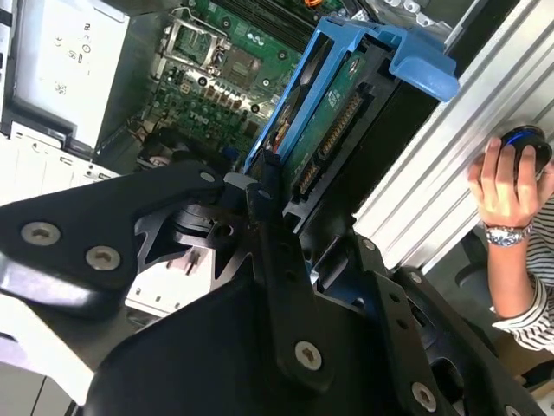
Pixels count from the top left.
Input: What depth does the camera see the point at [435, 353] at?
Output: 3.9 in
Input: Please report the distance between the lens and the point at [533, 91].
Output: 17.9 in
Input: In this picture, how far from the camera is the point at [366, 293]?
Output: 3.9 in
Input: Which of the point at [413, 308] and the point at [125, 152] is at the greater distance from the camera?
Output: The point at [125, 152]
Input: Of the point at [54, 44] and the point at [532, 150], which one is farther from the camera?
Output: The point at [532, 150]
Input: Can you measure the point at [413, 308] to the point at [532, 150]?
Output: 17.6 in
